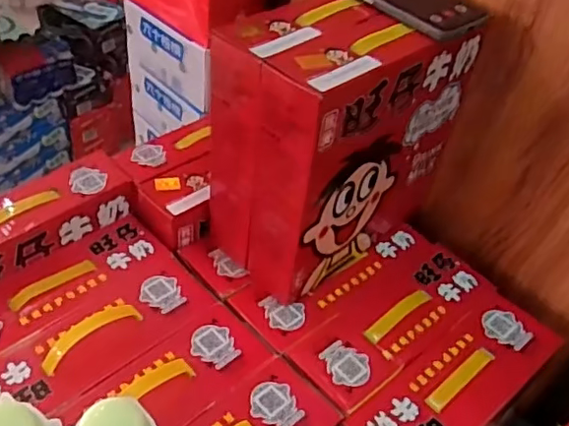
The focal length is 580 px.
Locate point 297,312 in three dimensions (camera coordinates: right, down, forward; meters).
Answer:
(0.015, 0.112, 0.655)

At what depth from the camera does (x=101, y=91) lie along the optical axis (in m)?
2.053

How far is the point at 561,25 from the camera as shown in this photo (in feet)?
1.921

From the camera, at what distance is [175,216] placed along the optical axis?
680 millimetres

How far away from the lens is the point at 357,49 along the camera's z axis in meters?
0.536

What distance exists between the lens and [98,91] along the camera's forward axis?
80.64 inches

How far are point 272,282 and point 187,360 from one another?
135mm

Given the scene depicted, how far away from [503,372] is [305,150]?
12.83 inches

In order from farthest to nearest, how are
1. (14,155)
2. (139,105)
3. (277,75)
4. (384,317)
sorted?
(14,155) > (139,105) > (384,317) > (277,75)

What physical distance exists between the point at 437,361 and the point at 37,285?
0.445 metres

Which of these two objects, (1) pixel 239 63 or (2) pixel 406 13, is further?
(2) pixel 406 13

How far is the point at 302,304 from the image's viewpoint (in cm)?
66.3

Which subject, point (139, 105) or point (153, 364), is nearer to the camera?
point (153, 364)

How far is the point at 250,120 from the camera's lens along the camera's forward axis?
55.1 centimetres

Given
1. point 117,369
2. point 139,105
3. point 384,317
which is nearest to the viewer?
point 117,369

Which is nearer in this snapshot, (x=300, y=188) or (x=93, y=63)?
(x=300, y=188)

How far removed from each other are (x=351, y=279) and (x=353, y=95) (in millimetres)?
261

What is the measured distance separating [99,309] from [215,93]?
10.32 inches

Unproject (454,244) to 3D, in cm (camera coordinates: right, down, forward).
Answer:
(22.3, 4.2, 78.5)

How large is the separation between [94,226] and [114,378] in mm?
211

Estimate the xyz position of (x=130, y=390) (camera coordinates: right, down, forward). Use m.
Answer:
(-0.148, 0.170, 0.547)

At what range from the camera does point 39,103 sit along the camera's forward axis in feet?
6.366

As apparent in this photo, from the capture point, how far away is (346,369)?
0.602m
